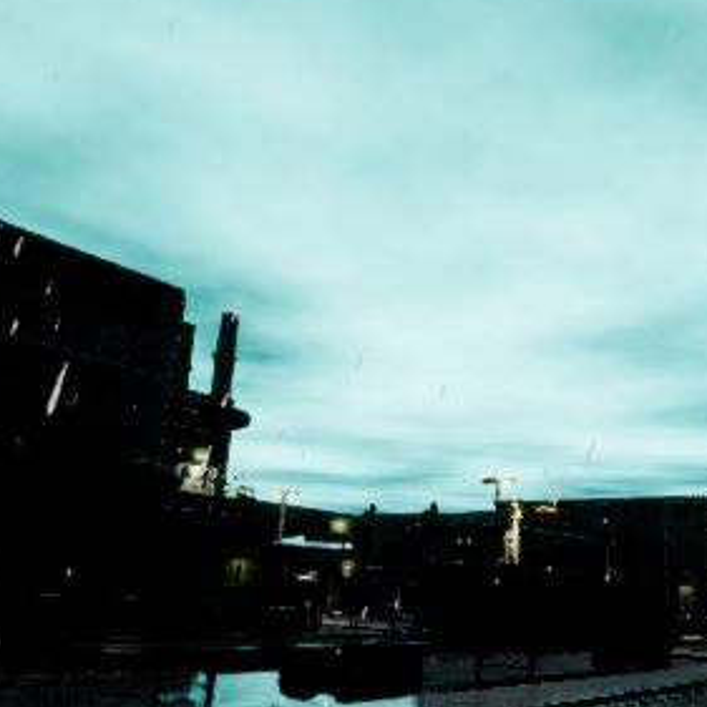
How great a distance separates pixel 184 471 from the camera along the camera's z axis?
55.0 m

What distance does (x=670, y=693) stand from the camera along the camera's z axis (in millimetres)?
24150

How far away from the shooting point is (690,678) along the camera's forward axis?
89.9 ft

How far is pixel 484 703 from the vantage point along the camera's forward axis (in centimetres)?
1895

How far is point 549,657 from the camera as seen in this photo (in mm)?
36586

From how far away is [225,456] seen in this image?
188 feet

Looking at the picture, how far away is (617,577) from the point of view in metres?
31.0

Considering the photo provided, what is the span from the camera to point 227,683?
23.1 meters

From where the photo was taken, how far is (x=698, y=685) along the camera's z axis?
25.9 metres
